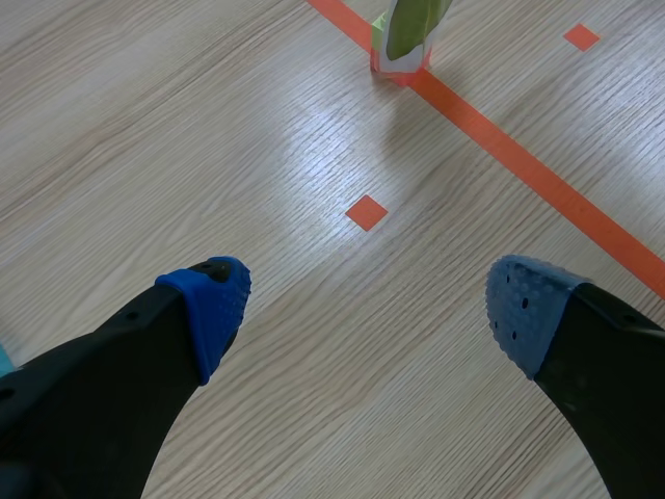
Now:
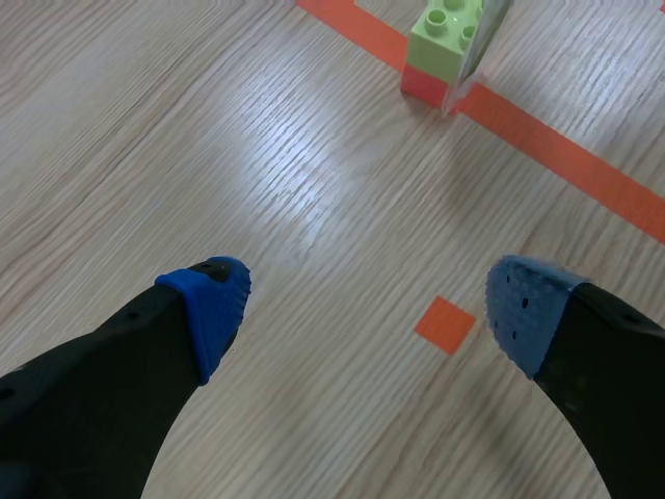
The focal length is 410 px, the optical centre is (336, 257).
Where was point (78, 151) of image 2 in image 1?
[153, 82]
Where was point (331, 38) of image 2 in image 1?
[331, 30]
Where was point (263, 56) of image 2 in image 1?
[284, 37]
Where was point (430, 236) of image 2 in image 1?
[370, 159]
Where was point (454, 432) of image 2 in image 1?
[359, 279]
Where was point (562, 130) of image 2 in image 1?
[474, 106]
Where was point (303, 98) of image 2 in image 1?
[305, 65]
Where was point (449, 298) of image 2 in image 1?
[374, 198]
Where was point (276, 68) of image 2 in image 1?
[291, 45]
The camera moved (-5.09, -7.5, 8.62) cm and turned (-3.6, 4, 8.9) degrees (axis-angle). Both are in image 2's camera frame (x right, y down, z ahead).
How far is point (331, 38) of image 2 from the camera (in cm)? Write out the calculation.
Match in image 1: (331, 30)
Lens distortion: small
Corrected for the turn = (331, 30) rotated by (3.6, -4, -8.9) degrees = (263, 0)
Shift in x = 263 - 331 = -68 px
Pixels from centre = 263 - 336 = -73 px
Depth = (focal length * move right - pixels from centre * move ahead) / shift = (410 * (-5.09) - (-73) * 8.62) / (-68) = (-2086.9 - (-629.26)) / (-68) = -1457.64 / (-68) = 21.4 cm
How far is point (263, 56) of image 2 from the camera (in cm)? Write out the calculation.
Match in image 1: (284, 37)
Lens distortion: small
Corrected for the turn = (284, 37) rotated by (3.6, -4, -8.9) degrees = (215, 13)
Shift in x = 215 - 263 = -48 px
Pixels from centre = 215 - 336 = -121 px
Depth = (focal length * move right - pixels from centre * move ahead) / shift = (410 * (-5.09) - (-121) * 8.62) / (-48) = (-2086.9 - (-1043.02)) / (-48) = -1043.88 / (-48) = 21.7 cm
